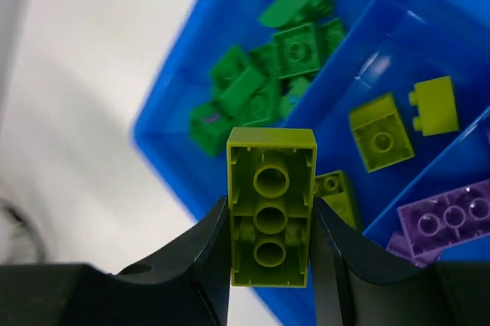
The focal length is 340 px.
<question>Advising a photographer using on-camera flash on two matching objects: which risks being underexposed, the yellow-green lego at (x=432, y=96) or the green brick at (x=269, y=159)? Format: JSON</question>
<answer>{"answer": "the yellow-green lego"}</answer>
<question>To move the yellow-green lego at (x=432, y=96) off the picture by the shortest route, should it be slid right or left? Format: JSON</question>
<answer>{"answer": "right"}</answer>
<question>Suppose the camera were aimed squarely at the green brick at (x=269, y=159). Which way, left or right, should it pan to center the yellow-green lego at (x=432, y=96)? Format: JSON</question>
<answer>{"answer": "right"}</answer>
